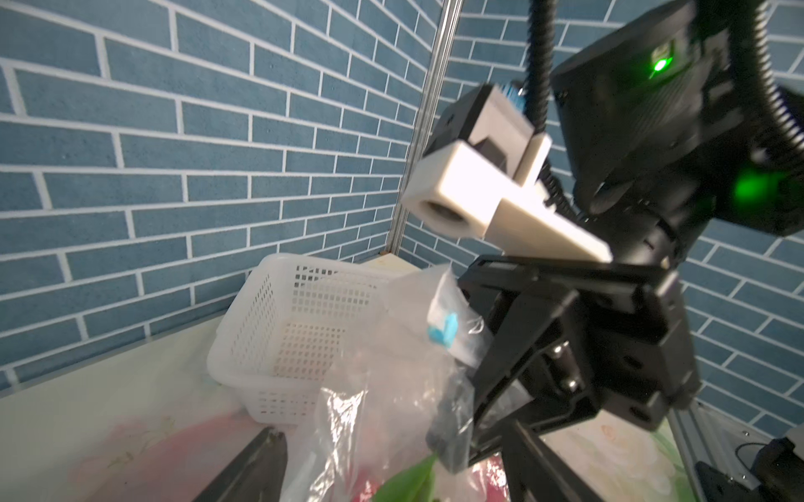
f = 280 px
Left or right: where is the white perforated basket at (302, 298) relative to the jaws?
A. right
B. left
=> B
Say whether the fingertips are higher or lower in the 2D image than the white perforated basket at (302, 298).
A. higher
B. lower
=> B
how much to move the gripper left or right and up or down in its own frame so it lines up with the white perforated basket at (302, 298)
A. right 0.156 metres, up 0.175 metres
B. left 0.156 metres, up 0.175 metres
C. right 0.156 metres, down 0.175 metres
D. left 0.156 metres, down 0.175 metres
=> D
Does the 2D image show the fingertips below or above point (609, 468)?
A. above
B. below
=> A
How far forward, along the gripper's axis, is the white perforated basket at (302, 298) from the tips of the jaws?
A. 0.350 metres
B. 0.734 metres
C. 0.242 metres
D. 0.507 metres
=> A
